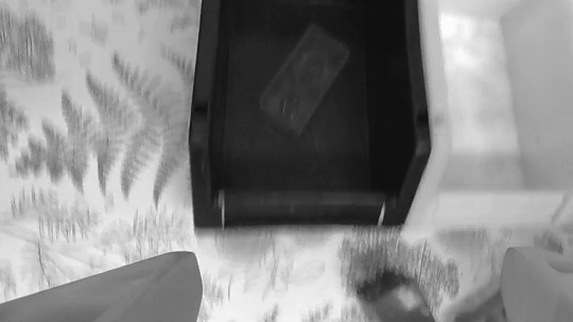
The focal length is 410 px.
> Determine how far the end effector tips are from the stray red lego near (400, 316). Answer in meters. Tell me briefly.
roughly 0.164 meters
